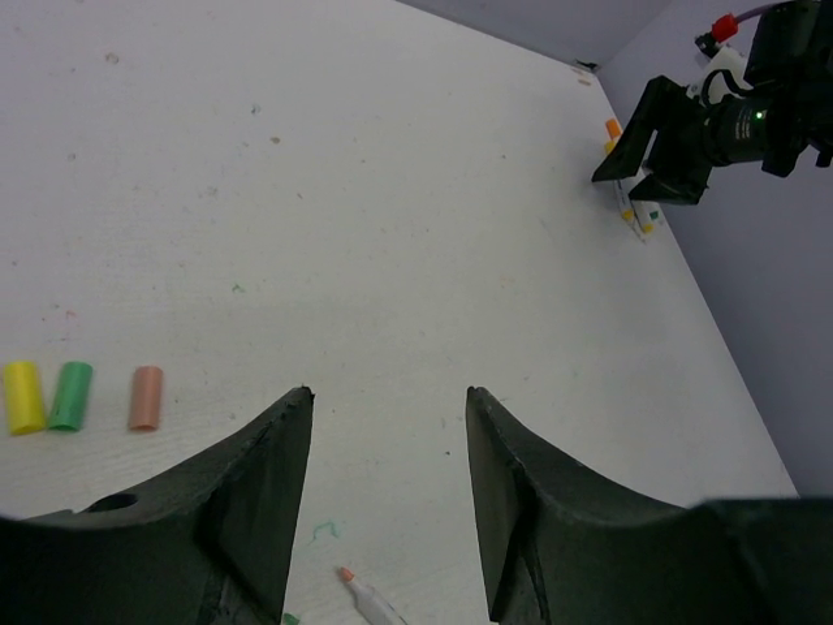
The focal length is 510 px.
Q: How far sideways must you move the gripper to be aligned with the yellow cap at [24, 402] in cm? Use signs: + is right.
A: -16.6
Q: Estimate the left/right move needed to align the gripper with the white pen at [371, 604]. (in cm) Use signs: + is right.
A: -2.0
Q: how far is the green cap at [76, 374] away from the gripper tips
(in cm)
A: 17.4
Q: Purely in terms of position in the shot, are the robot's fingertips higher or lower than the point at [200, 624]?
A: higher
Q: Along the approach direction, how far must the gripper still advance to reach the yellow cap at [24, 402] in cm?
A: 3.8
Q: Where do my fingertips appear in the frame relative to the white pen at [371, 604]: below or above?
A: above
